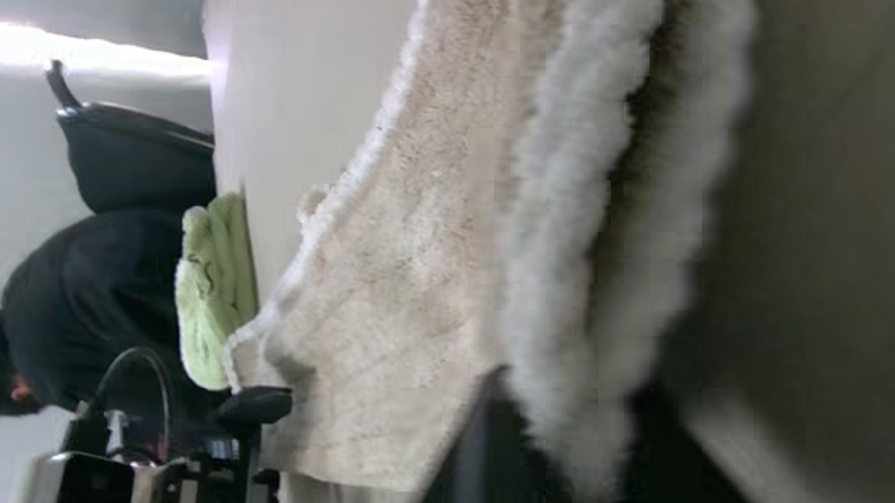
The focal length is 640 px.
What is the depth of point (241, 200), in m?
0.548
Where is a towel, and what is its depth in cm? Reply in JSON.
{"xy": [213, 270], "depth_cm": 51.3}
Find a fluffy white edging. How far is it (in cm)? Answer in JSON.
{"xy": [319, 224], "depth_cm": 22.8}
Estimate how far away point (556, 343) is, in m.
0.068
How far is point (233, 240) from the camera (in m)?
0.530
